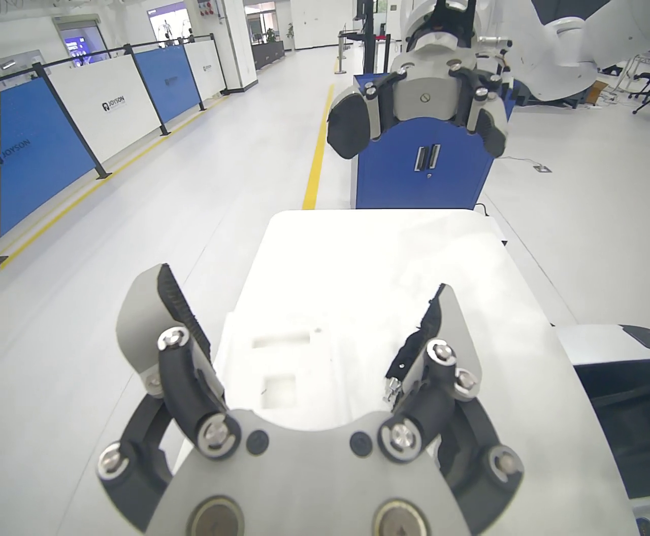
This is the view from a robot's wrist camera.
> How far apart are point (x=295, y=92) and point (x=266, y=204) in real space, point to point? Tell me briefly.
Around 419 centimeters, point to point.
> What's the camera depth reading for point (x=266, y=204)? Tell me briefly.
Roughly 196 centimeters from the viewpoint.
> How far away does point (x=281, y=115) sit from the point where this was shot? Tell me briefly.
Roughly 371 centimeters.
> Work out which of point (x=233, y=173) and point (x=486, y=42) is closer to the camera. Tell me briefly.
Point (x=486, y=42) is closer.
> Work out how far point (x=295, y=92) is from the camera's viewpoint. Tell me briefly.
That's 478 centimeters.
